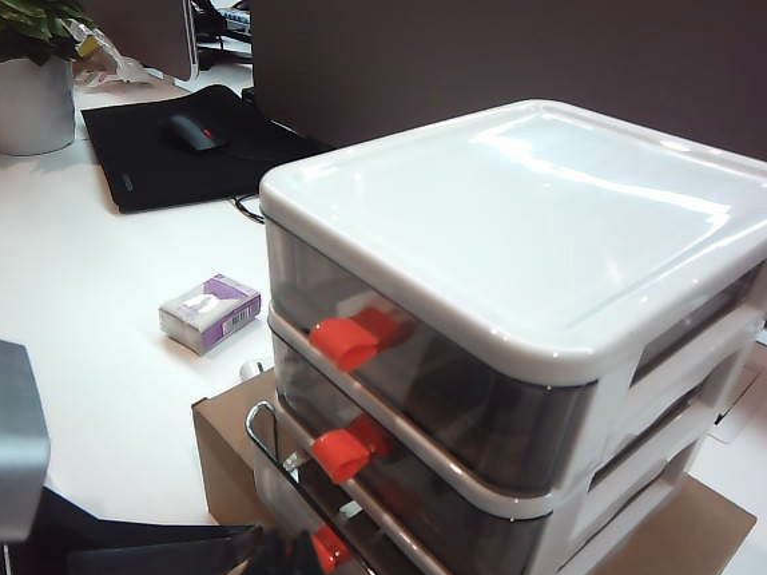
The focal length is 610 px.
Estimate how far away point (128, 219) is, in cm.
71.5
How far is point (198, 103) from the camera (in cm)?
96.1
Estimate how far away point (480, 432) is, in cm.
16.7
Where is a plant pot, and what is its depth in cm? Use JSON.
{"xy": [18, 94], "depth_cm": 80.0}
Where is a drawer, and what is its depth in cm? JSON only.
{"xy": [513, 227], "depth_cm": 18.9}
